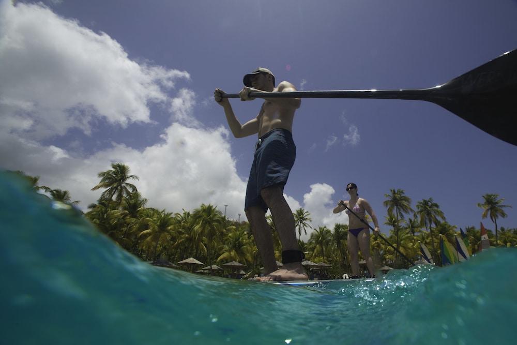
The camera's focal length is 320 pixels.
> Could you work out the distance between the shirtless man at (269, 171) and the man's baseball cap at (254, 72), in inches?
Roughly 41.8 inches in a straight line.
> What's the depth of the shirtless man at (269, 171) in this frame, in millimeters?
I'd estimate 2263 millimeters.
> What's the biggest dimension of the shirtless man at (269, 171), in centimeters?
It measures roughly 160.7 centimeters.
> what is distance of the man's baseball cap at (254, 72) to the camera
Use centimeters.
Roughly 283.7 centimeters from the viewpoint.
